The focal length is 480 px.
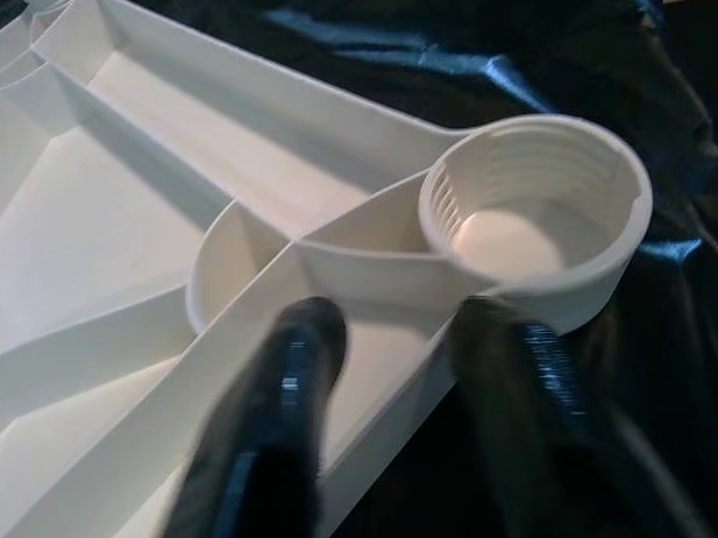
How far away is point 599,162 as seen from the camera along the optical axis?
4.25 inches

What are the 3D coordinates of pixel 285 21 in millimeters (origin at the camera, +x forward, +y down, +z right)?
(227, -120, -35)

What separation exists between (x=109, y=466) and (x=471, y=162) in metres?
0.119

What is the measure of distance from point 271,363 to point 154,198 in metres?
0.152

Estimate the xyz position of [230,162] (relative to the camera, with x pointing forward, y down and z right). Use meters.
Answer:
(0.192, -0.043, -0.052)

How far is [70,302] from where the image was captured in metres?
0.178

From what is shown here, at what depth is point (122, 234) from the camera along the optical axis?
0.626 ft

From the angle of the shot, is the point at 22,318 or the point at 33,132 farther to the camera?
the point at 33,132

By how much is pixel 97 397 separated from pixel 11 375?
0.029 meters

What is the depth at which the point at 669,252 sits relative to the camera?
0.111 meters

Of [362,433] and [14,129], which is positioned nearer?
[362,433]

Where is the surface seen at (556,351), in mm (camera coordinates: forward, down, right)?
(70, 12, 29)

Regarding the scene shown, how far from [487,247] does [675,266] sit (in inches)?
1.69

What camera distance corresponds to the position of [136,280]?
170 mm

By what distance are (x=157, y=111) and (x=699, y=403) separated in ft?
0.788

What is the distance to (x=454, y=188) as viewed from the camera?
12.4cm

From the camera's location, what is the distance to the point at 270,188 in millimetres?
175

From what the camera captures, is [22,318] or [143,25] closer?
[22,318]

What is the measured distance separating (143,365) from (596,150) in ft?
0.451

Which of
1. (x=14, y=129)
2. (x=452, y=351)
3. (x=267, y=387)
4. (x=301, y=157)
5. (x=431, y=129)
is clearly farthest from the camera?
(x=14, y=129)

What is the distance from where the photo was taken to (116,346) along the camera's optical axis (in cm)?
14.3

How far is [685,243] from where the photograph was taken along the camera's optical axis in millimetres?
110

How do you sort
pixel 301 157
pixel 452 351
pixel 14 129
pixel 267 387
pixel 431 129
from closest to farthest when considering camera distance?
pixel 267 387, pixel 452 351, pixel 431 129, pixel 301 157, pixel 14 129
